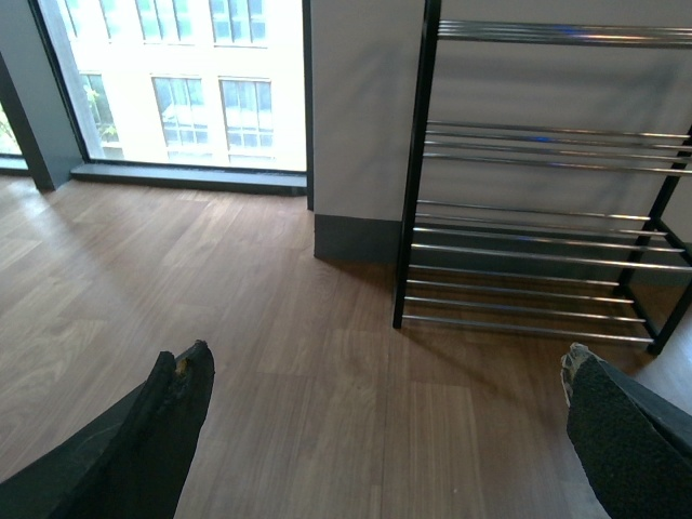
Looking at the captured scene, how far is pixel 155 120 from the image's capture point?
58.83 inches

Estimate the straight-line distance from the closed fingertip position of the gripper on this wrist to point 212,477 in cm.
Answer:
60.6

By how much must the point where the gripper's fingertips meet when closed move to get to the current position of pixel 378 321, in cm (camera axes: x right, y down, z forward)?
(5.8, 9.3, 77.6)

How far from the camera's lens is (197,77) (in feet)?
4.637

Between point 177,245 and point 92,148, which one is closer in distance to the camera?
point 177,245

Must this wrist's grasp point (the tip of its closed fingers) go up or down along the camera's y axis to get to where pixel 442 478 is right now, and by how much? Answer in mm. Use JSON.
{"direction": "down", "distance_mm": 280}

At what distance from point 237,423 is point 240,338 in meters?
0.188

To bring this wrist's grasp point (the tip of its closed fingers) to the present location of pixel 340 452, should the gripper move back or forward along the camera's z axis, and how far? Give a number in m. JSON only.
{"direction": "forward", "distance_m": 0.537}

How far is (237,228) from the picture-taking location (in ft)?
4.163

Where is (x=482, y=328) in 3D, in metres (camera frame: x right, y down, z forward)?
(0.274, 0.126, 0.863)

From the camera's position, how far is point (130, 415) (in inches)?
2.83

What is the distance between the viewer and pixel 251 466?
2.027 feet

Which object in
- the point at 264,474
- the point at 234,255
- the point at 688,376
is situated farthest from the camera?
the point at 234,255

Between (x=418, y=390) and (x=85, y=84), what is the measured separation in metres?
1.508

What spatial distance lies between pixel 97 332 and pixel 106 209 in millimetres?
695

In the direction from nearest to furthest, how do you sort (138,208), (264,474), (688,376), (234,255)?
(264,474) < (688,376) < (234,255) < (138,208)

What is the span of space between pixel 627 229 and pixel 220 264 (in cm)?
92.3

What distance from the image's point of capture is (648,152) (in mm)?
784

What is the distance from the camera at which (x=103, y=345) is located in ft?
2.693

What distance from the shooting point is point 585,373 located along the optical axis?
3.49 inches

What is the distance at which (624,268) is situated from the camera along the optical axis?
37.06 inches

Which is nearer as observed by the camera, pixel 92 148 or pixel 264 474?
pixel 264 474

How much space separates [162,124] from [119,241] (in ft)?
1.717

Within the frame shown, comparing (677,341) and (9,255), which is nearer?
(677,341)

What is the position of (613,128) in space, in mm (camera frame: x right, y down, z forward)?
(472, -242, 753)

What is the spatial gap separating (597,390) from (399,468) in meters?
0.599

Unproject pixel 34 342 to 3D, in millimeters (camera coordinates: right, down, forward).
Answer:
(-604, 149, 828)
